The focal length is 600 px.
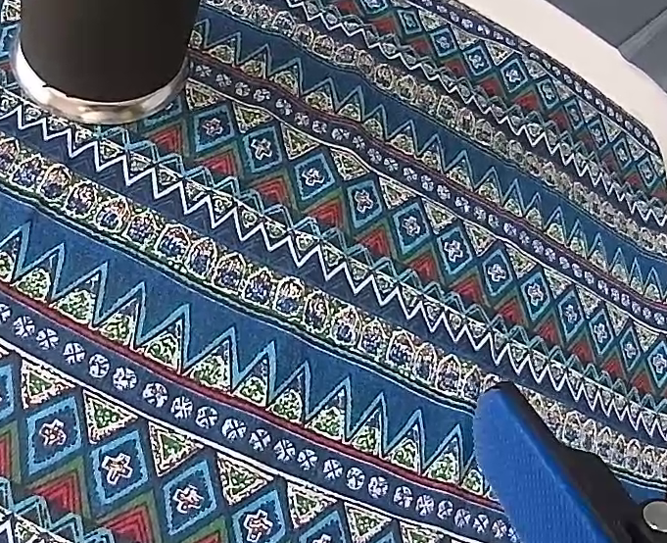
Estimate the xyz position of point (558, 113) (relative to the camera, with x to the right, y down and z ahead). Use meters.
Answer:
(0.213, -0.140, 0.522)

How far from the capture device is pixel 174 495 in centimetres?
27.5

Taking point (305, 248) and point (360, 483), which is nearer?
point (360, 483)

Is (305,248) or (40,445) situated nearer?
(40,445)

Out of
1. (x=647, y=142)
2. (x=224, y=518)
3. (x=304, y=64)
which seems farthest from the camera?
(x=647, y=142)

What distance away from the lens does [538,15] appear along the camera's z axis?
620mm

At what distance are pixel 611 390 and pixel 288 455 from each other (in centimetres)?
26.4

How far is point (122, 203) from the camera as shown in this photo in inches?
12.83

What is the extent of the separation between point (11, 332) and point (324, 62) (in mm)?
298

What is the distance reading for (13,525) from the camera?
0.773 ft

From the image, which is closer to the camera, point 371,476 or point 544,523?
point 544,523

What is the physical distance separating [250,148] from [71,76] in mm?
120

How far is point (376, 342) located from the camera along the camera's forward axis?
35.7 cm

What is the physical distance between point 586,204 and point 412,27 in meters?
0.217

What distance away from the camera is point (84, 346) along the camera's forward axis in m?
0.285

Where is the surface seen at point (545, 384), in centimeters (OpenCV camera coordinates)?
(14.8, 7.9, 39.6)

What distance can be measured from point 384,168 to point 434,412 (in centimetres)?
17.0

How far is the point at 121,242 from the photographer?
316 millimetres

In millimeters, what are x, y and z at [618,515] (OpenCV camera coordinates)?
(44, 37, 79)

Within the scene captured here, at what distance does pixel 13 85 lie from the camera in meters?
0.325

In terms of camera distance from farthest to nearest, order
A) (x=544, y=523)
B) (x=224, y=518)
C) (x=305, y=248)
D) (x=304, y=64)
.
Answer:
(x=304, y=64) > (x=305, y=248) > (x=224, y=518) > (x=544, y=523)

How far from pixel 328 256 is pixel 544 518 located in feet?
0.915

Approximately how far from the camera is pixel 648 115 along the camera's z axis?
68.1 centimetres
